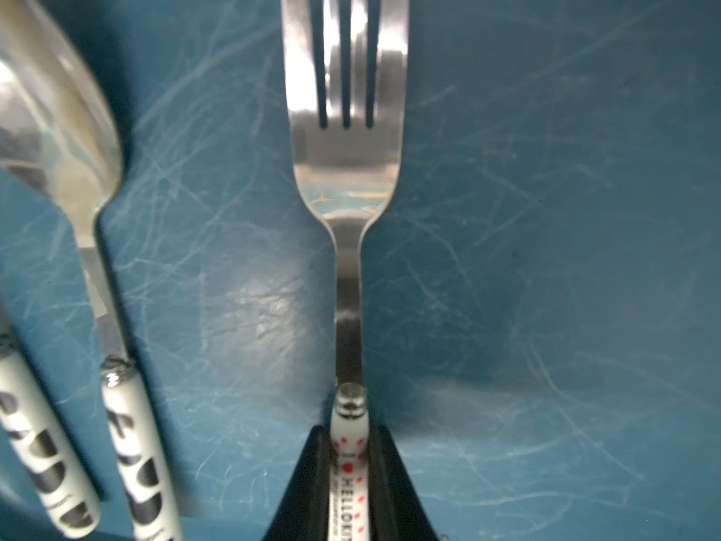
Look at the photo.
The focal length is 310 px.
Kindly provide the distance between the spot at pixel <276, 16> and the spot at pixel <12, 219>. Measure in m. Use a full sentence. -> The vector from the spot at pixel <276, 16> to the spot at pixel <12, 219> has a length of 0.091 metres.
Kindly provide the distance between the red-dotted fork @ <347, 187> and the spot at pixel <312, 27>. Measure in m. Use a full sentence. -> The vector from the red-dotted fork @ <347, 187> to the spot at pixel <312, 27> has a length of 0.030 metres.
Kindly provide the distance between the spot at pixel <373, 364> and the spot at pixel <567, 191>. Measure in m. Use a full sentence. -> The vector from the spot at pixel <373, 364> to the spot at pixel <567, 191> has a length of 0.063 metres.
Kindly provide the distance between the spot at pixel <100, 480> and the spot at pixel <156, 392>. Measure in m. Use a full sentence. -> The vector from the spot at pixel <100, 480> to the spot at pixel <156, 392> has a length of 0.061 metres.
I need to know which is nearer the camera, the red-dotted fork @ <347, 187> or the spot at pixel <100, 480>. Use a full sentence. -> Measured from the camera, the closer of the red-dotted fork @ <347, 187> and the spot at pixel <100, 480> is the red-dotted fork @ <347, 187>.
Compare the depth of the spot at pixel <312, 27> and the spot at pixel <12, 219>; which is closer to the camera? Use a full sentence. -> In this photo, of the spot at pixel <312, 27> and the spot at pixel <12, 219>, the one closer to the camera is the spot at pixel <312, 27>.
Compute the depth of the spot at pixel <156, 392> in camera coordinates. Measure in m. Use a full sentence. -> The z-distance from the camera to the spot at pixel <156, 392> is 0.101 metres.
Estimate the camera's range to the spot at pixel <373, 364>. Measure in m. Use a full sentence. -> The camera sees the spot at pixel <373, 364> at a depth of 0.090 metres.
